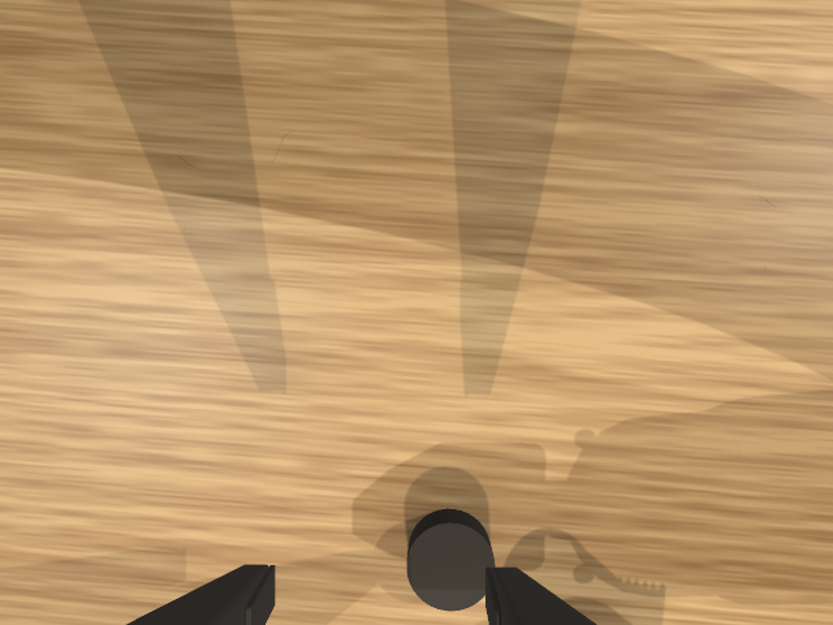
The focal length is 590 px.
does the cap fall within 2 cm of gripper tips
no

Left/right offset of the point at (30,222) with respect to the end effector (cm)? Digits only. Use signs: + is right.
-10.2

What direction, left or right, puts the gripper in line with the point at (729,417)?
right

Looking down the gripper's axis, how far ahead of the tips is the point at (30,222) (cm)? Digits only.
3.8

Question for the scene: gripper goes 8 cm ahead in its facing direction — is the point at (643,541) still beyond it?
no

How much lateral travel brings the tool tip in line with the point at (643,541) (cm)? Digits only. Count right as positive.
+7.0

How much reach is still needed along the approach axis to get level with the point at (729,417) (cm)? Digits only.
3.6

